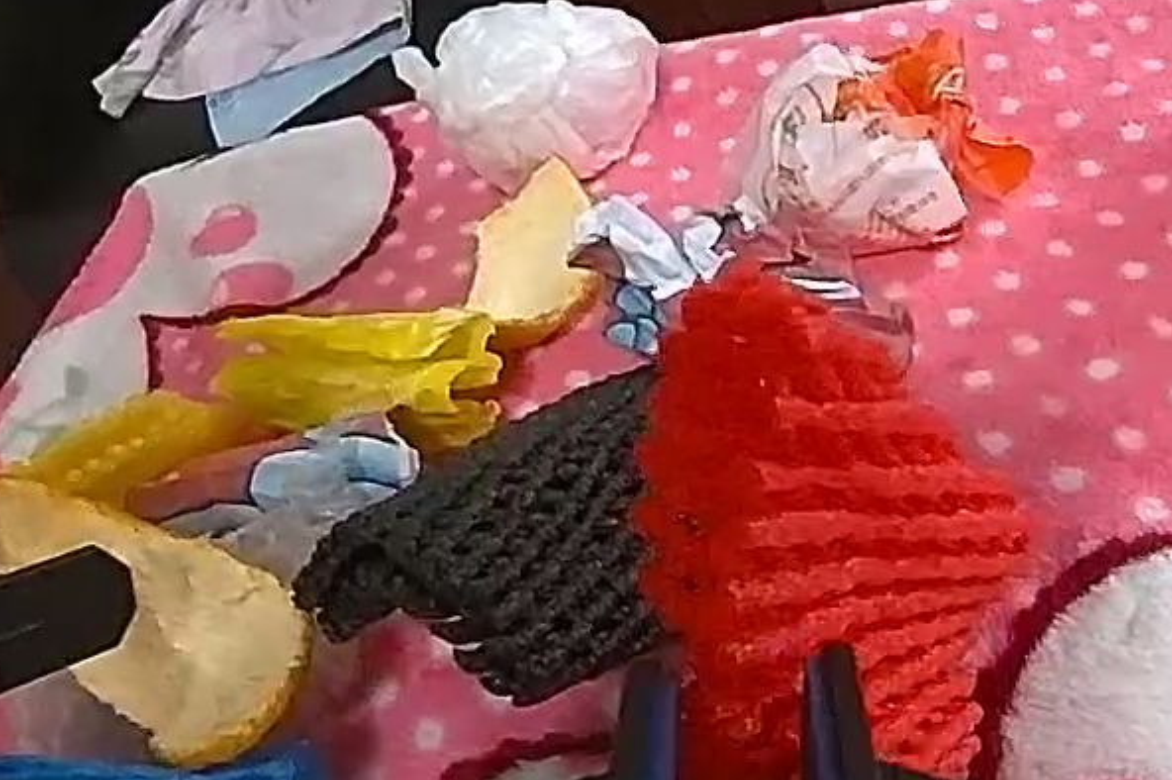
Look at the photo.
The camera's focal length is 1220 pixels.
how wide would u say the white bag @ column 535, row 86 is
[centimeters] 6.8
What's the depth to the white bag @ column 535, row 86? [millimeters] 340
